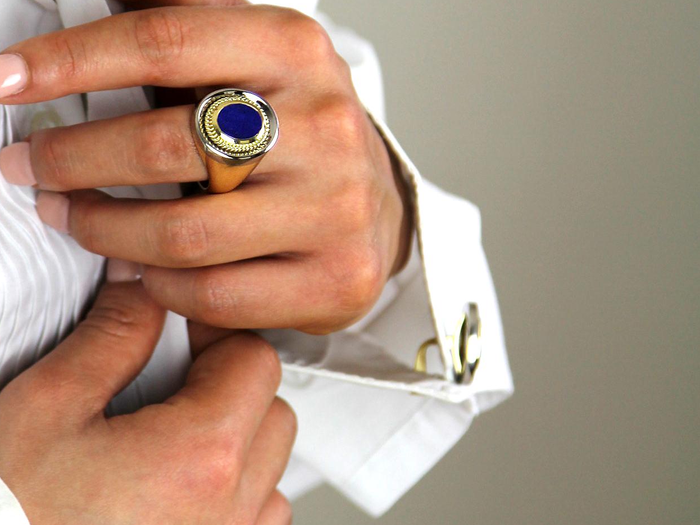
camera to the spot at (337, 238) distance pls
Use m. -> Approximately 0.41 m.
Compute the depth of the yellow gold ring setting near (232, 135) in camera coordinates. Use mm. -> 362 mm, roughly.
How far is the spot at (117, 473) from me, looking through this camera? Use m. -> Roughly 0.37 m from the viewpoint.
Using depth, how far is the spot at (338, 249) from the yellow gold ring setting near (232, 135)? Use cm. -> It's about 6 cm.
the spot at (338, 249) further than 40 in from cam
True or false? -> false
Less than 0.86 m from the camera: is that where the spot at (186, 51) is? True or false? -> true
